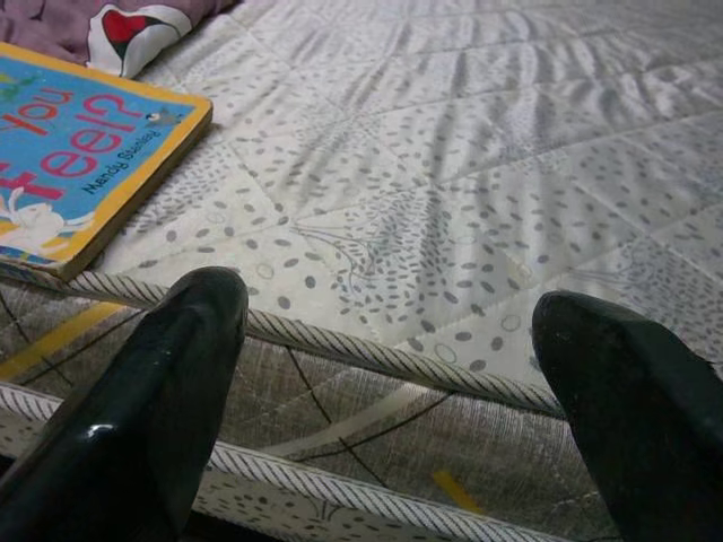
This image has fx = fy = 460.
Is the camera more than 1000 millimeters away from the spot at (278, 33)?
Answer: Nope
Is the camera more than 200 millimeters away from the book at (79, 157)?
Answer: Yep
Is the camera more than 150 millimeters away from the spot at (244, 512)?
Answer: Yep
